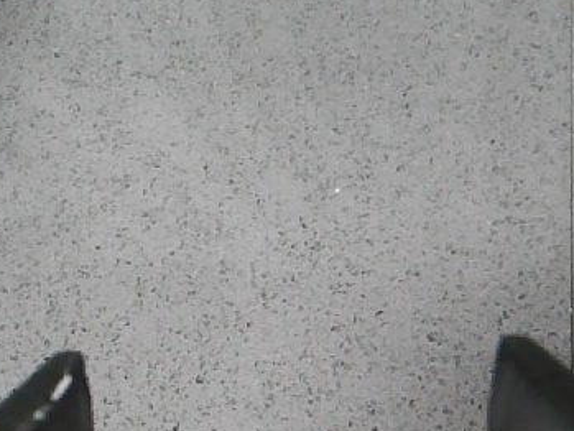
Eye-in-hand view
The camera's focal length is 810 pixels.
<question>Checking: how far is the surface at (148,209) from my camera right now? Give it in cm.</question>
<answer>The depth is 40.4 centimeters.</answer>
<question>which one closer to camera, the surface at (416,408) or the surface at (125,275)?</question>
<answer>The surface at (416,408) is closest.</answer>
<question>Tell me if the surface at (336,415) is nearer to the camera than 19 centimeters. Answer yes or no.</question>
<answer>no</answer>
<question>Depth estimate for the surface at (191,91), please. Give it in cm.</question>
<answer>I'd estimate 42.3 centimeters.</answer>
